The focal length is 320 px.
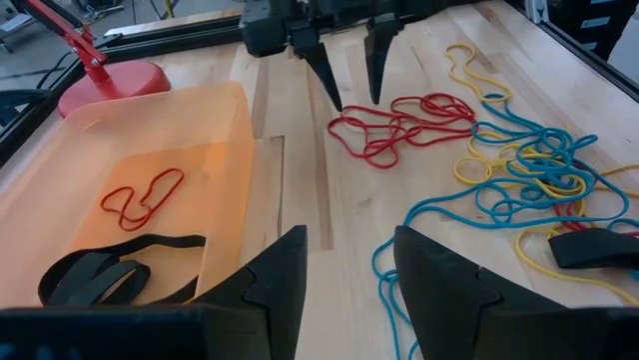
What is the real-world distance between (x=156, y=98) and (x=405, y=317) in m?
0.31

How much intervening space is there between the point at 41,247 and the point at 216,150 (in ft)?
0.58

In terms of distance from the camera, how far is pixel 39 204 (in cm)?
28.5

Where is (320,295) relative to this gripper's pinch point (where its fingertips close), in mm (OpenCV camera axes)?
(-11, 61, 121)

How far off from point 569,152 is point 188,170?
359 mm

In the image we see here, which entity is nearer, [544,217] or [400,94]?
[544,217]

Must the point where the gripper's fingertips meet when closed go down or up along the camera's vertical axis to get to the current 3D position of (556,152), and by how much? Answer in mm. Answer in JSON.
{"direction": "up", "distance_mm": 45}

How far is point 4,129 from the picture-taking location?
0.42 m

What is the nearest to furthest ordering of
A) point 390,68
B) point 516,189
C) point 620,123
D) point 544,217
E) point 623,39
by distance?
1. point 544,217
2. point 516,189
3. point 620,123
4. point 390,68
5. point 623,39

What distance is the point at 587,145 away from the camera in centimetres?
29.0

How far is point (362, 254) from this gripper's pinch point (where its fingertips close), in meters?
0.14

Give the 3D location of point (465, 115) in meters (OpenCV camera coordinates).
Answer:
(0.151, -0.071, 0.340)

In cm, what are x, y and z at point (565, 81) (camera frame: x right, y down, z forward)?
(27.2, -11.4, 35.8)

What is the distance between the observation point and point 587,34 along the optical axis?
576 mm

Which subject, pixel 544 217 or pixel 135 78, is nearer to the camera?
pixel 544 217

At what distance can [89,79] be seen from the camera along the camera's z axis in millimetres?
470

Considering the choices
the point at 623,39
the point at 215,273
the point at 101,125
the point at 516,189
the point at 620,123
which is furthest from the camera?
the point at 623,39

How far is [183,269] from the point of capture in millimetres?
259

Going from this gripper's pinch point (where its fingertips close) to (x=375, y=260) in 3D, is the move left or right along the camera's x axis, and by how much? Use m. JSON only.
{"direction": "right", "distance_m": 0.030}

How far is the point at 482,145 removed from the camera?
1.010ft

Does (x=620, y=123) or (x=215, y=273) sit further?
(x=620, y=123)

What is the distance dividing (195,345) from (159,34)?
689 mm

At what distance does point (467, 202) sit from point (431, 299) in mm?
211

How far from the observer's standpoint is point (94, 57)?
423 millimetres

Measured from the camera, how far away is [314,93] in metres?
0.41

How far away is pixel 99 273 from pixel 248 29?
23.4cm

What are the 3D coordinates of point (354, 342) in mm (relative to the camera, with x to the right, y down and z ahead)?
(21, 102, 206)
